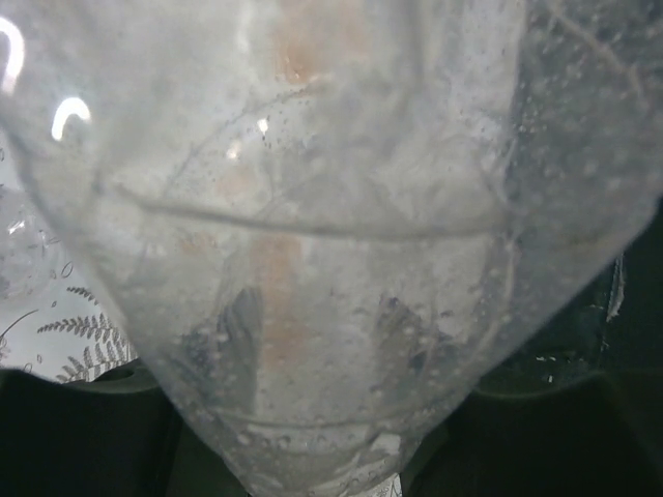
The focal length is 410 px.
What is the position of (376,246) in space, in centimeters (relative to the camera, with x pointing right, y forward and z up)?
(2.8, 21.6, 0.3)

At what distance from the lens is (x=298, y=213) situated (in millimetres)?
211

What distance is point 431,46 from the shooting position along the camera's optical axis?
0.691ft

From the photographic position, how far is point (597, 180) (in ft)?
0.742

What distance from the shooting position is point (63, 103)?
0.210 m

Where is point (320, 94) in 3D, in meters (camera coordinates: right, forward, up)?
(-0.001, 0.209, 0.081)

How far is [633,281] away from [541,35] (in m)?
0.141

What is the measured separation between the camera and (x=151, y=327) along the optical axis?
20.7 centimetres

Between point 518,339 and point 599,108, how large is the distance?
0.451 ft

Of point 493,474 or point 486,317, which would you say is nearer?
point 493,474

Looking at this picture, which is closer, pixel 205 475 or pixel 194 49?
pixel 205 475

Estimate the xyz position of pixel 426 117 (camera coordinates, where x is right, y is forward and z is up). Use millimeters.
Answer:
(54, 213, 71)

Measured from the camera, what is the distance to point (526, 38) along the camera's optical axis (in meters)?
0.211

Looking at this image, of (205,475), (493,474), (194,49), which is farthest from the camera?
(194,49)

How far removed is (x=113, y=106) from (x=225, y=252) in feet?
0.317

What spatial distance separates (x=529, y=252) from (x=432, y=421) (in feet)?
0.577

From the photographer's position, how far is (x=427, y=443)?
78 mm

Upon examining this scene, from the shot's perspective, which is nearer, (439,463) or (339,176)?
(439,463)

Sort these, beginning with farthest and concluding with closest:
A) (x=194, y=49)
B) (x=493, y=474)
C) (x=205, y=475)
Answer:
(x=194, y=49), (x=205, y=475), (x=493, y=474)

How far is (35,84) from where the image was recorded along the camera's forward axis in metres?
0.209

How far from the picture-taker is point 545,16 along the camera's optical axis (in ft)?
0.696

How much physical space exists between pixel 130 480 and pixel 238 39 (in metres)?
0.204

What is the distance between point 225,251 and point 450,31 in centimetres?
16.3
